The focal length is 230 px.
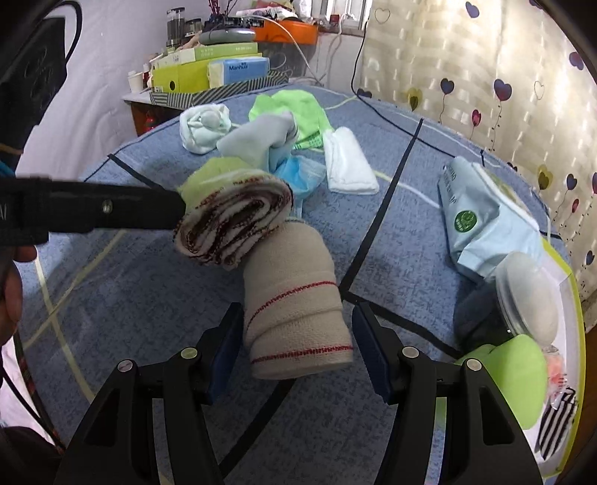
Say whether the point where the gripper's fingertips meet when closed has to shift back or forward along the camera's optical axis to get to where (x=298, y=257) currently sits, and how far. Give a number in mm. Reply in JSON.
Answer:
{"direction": "back", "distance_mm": 33}

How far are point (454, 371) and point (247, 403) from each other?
0.094 meters

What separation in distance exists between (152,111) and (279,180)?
3.394 ft

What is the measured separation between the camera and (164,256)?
5.61 inches

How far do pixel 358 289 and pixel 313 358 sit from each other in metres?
0.075

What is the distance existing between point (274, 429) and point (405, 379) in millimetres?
68

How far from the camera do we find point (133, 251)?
0.142 m

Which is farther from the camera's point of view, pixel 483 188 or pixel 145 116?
pixel 145 116

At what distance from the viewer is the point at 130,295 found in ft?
0.396

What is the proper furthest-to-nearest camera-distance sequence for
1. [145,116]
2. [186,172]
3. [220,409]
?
1. [145,116]
2. [186,172]
3. [220,409]

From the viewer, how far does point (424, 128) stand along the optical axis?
1.251 ft

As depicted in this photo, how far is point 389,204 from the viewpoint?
20.1 centimetres

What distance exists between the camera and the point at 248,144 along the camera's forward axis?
154mm

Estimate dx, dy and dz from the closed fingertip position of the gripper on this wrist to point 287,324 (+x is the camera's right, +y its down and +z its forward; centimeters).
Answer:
(-0.4, -0.9, -4.8)

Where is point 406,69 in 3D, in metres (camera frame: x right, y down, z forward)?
(0.278, -0.460, 0.398)

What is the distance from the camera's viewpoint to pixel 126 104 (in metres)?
0.654

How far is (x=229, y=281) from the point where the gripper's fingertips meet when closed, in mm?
47

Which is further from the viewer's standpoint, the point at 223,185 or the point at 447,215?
the point at 447,215

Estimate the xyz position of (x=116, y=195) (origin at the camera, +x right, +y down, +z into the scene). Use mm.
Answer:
(-68, -21, 65)

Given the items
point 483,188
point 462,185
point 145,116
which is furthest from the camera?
point 145,116

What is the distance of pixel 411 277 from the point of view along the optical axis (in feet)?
0.490

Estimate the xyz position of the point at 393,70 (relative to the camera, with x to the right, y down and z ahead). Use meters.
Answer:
(0.249, -0.461, 0.415)

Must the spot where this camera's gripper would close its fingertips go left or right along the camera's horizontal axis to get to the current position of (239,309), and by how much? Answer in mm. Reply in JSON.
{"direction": "left", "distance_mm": 28}

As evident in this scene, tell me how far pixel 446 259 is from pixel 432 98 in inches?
20.20

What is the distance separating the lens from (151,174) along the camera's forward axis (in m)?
0.200

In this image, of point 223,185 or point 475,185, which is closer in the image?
point 223,185

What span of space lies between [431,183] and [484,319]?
0.622 feet
